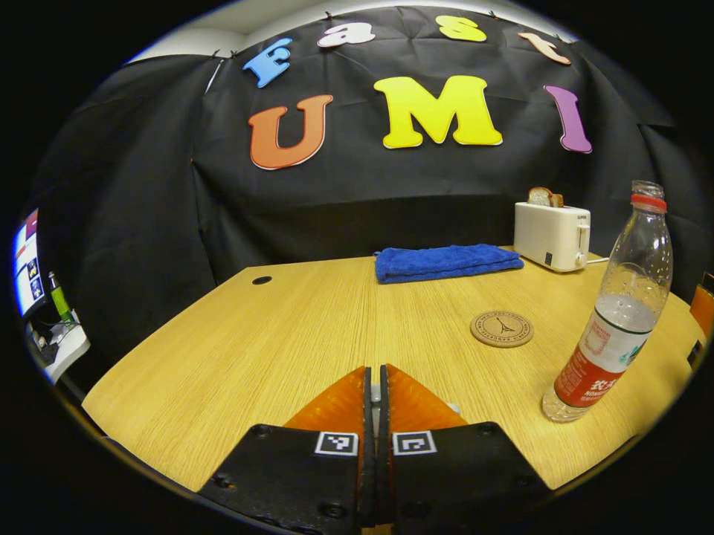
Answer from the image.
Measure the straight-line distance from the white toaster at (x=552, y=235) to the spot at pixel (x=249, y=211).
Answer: Measured in 3D, the distance from the white toaster at (x=552, y=235) to the spot at pixel (x=249, y=211) is 858 mm.
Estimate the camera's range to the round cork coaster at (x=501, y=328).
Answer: The distance from the camera to the round cork coaster at (x=501, y=328) is 266 mm.
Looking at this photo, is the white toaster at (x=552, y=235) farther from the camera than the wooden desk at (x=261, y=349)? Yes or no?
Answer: yes
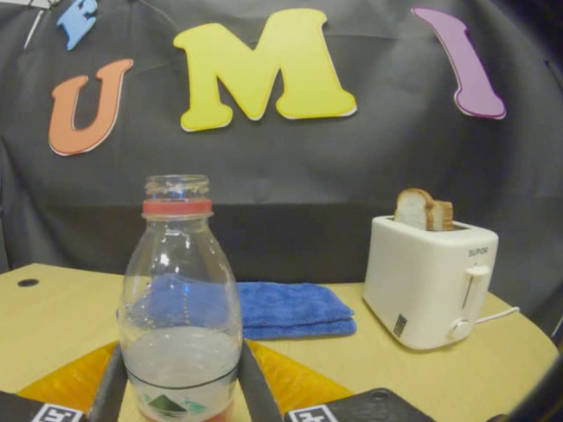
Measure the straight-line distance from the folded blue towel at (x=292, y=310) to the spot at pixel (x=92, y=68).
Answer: Measured in 3D, the distance from the folded blue towel at (x=292, y=310) to the spot at pixel (x=92, y=68) is 932 mm.
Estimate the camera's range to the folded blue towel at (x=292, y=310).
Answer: The distance from the camera to the folded blue towel at (x=292, y=310) is 398 mm.
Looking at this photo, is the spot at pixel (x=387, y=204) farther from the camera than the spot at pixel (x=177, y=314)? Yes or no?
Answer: yes
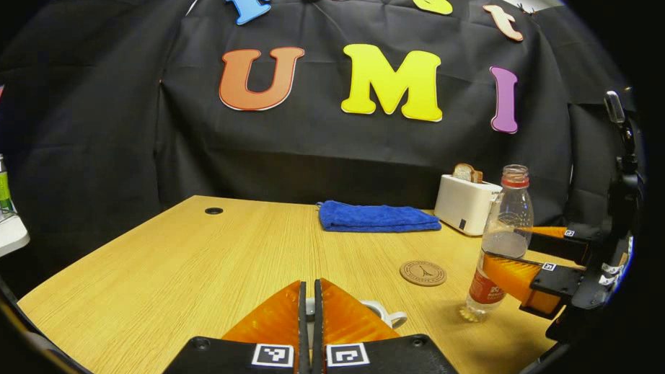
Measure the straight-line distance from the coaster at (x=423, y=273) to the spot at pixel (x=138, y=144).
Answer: Measured in 3D, the distance from the coaster at (x=423, y=273) to the spot at pixel (x=138, y=144) is 963 mm.
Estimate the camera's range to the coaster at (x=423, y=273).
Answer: The distance from the camera to the coaster at (x=423, y=273) is 367 mm.
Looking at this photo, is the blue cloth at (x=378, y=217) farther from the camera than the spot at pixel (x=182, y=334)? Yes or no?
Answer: yes
